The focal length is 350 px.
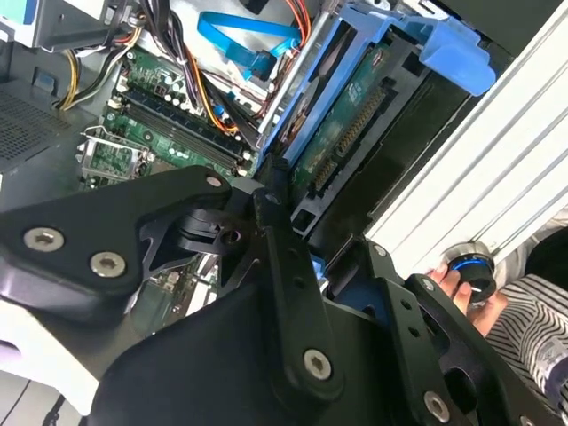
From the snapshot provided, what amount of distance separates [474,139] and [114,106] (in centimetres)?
39.4

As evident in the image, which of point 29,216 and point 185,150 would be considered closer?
point 29,216

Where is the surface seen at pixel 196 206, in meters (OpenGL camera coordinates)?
(-0.024, 0.001, -0.098)

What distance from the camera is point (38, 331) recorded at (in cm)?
6.1

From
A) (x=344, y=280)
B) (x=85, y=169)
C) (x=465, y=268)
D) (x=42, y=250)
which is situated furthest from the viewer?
(x=465, y=268)

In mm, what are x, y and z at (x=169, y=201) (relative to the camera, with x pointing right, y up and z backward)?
(-29, 2, -91)

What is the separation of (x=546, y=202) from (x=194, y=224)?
48.4 centimetres

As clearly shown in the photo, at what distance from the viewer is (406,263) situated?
494 millimetres

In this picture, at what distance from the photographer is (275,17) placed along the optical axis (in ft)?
1.13

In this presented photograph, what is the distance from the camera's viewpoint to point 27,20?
20.3cm

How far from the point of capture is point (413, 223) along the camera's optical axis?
1.509 ft

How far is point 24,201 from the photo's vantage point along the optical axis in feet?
1.05

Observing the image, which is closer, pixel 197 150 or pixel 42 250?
pixel 42 250

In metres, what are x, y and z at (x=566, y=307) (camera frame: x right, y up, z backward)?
(0.492, -0.166, -0.602)

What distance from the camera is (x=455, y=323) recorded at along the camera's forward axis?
0.10 m

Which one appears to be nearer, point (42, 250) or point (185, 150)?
point (42, 250)

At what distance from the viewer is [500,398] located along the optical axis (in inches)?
3.16

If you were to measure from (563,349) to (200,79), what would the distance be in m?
0.71

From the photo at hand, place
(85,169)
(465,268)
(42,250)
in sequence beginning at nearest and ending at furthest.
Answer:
(42,250)
(85,169)
(465,268)

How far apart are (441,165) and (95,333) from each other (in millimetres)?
425

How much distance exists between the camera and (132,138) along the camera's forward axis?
39.5 centimetres

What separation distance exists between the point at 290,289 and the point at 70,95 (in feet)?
1.24

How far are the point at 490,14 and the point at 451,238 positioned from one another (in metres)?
0.34
